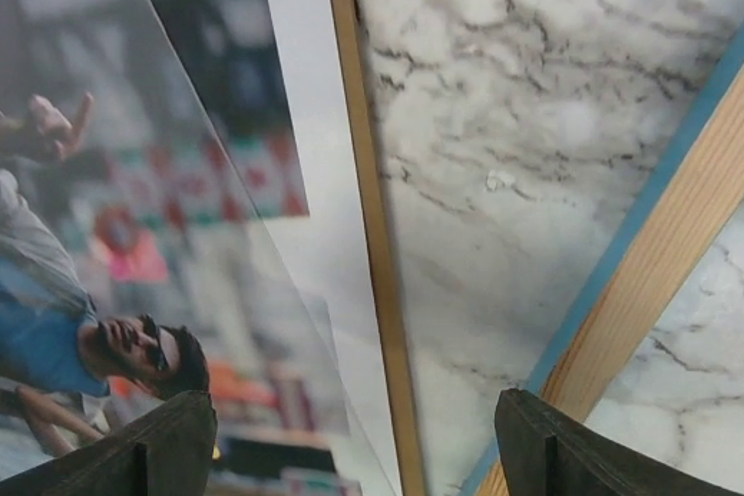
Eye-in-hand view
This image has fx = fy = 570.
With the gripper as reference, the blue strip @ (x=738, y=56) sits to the right.
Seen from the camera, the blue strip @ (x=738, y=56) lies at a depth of eleven centimetres.
